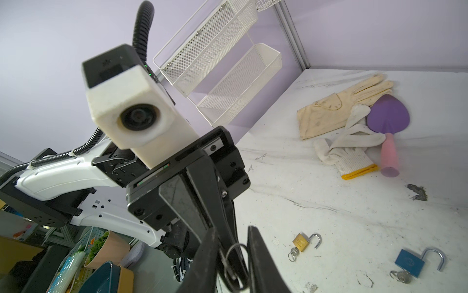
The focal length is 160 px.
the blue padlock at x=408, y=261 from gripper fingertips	327 mm.
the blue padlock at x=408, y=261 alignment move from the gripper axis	Right by 267 mm, then down by 172 mm.
